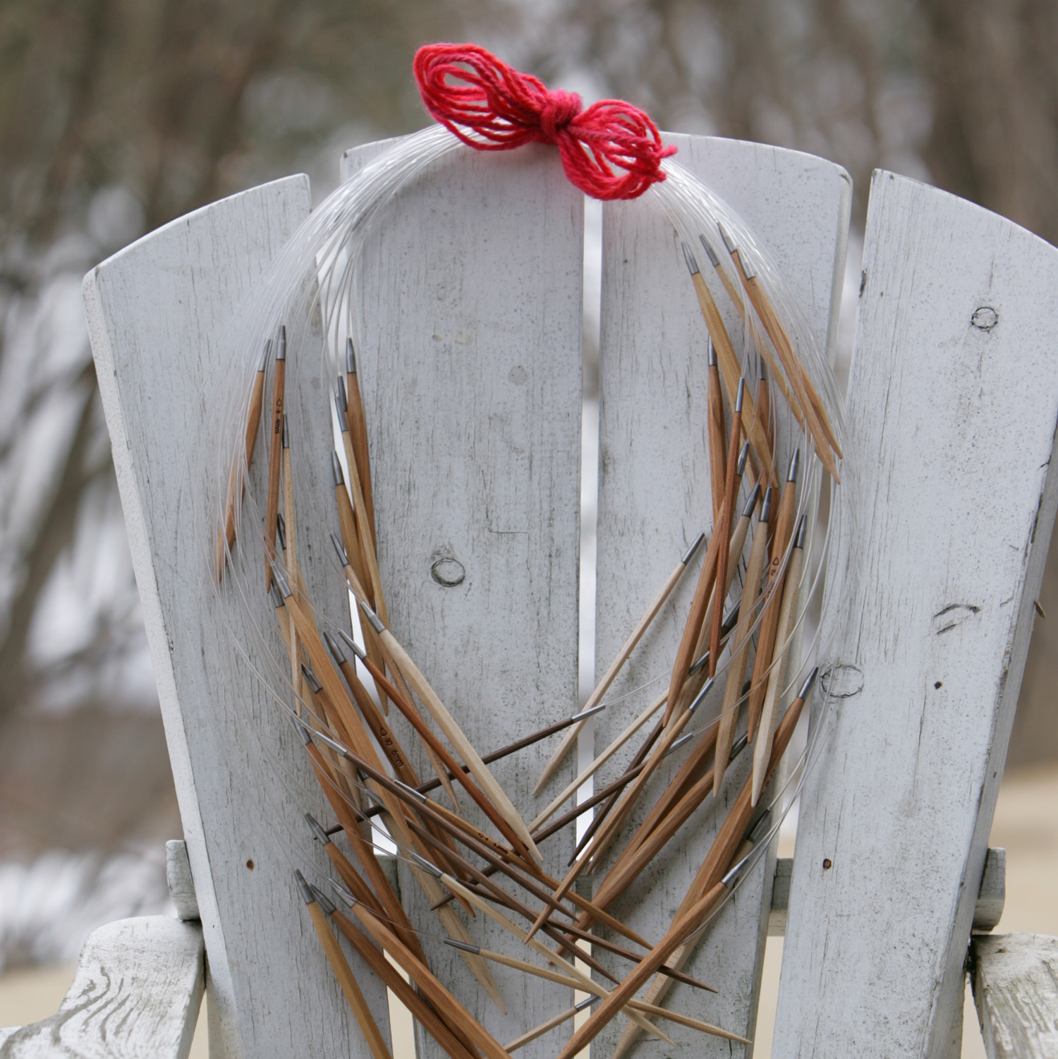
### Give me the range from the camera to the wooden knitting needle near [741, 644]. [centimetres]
It's 65.9 cm away.

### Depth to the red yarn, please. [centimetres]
Roughly 66.4 cm from the viewpoint.

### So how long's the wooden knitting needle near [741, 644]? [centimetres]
About 12.8 cm, I think.

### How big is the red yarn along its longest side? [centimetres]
About 11.2 cm, I think.

